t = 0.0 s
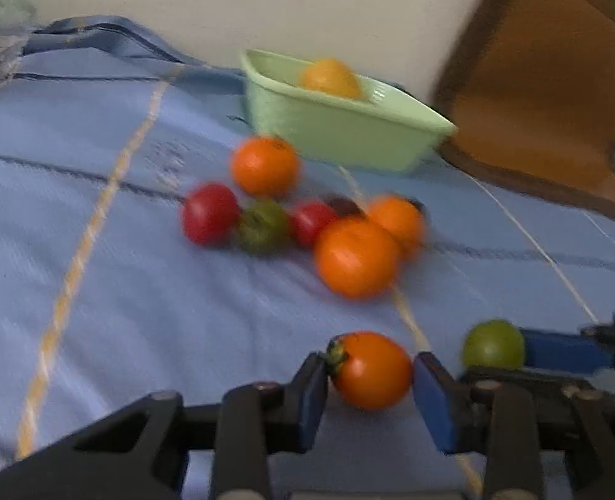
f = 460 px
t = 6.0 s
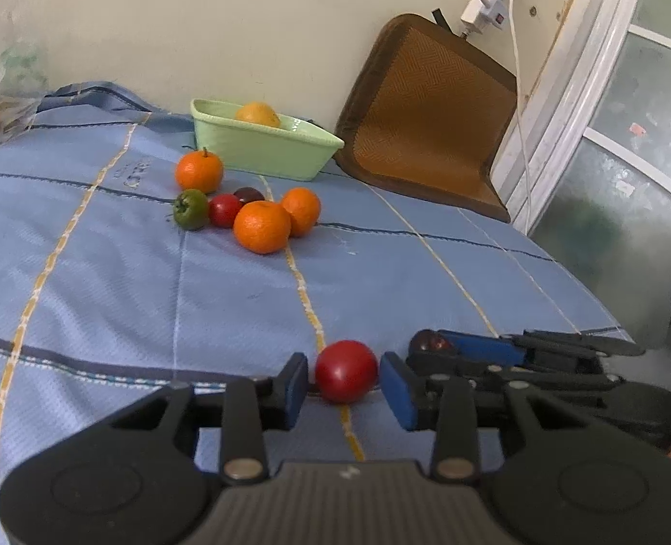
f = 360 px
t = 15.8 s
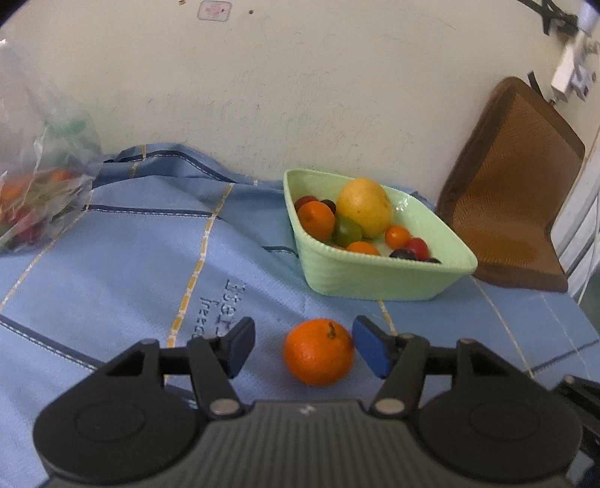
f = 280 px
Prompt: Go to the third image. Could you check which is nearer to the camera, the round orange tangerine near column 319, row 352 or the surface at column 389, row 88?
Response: the round orange tangerine near column 319, row 352

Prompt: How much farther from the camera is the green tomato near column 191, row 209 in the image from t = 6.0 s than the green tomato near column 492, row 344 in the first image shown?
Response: 4.6 cm

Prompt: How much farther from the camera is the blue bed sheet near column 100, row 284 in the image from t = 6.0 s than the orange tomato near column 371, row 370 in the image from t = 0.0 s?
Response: 2.2 cm

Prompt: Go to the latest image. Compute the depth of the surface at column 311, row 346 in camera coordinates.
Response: 14.1 cm

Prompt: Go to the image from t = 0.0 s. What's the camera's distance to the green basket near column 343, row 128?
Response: 32.8 cm

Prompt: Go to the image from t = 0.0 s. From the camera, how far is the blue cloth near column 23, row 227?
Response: 18.9 cm

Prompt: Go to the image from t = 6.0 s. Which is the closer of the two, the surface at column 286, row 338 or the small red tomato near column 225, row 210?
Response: the surface at column 286, row 338

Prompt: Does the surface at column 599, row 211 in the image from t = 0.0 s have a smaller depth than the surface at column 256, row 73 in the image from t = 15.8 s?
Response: no

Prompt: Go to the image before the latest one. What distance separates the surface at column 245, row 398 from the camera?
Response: 8.8 cm

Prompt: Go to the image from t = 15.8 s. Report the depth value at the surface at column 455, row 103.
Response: 28.6 cm

